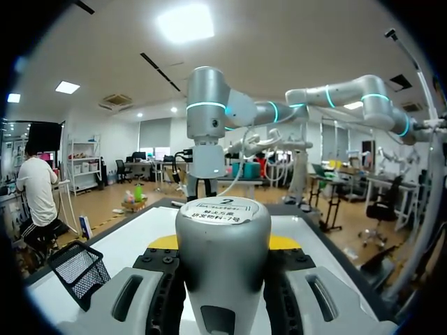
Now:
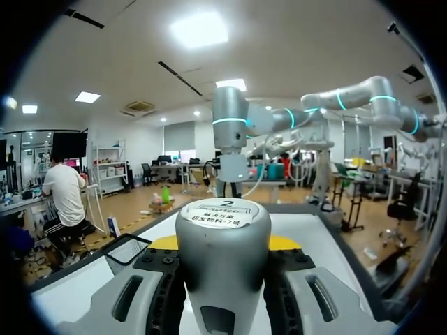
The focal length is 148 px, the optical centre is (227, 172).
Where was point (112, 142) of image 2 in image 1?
[87, 136]
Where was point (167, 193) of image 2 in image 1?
[140, 191]
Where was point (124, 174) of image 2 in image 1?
[98, 170]
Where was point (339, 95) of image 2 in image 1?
[328, 91]
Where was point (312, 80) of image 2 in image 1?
[294, 82]
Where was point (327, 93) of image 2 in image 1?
[314, 89]
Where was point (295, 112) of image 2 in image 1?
[280, 105]
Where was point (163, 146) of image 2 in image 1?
[138, 142]
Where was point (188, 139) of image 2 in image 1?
[163, 136]
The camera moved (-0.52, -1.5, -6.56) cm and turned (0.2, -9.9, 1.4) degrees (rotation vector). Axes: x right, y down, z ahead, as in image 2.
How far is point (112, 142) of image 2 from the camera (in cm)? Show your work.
Match in image 1: (87, 136)
Lens distortion: too large to triangulate
Depth by eye ≈ 366.5 cm
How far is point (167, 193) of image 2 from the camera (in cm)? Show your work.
Match in image 1: (140, 191)
Lens distortion: too large to triangulate
Depth by eye ≈ 263.7 cm
